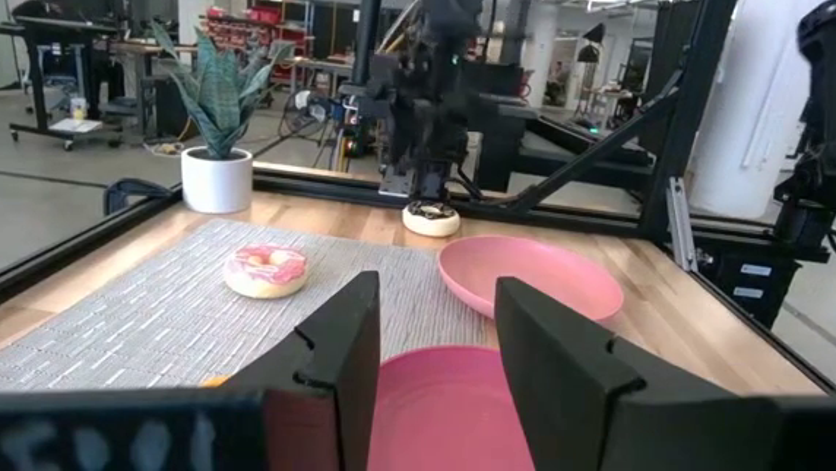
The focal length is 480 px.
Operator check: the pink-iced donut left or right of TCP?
Left
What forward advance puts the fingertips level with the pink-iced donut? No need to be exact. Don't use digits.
Thirty-four centimetres
